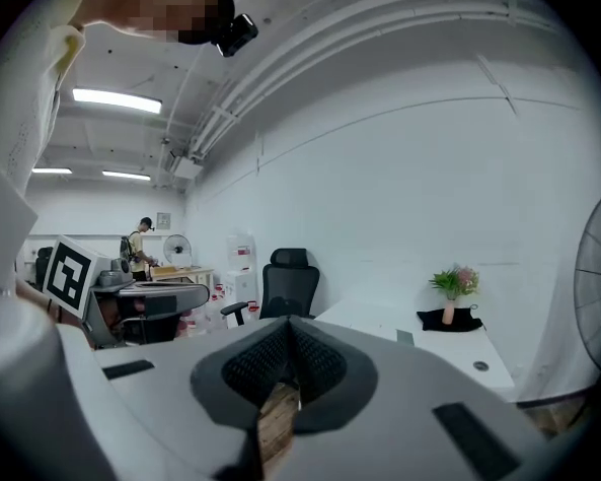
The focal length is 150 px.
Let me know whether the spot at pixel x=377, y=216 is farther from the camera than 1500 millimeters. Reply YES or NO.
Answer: NO
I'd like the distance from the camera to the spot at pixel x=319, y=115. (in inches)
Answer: 47.9 inches
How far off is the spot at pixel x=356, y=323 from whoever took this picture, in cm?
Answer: 73.7 centimeters
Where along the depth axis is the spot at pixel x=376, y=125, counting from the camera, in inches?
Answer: 36.2 inches
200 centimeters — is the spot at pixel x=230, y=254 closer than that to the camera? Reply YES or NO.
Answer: YES
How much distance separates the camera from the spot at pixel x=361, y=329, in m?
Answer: 0.671 meters
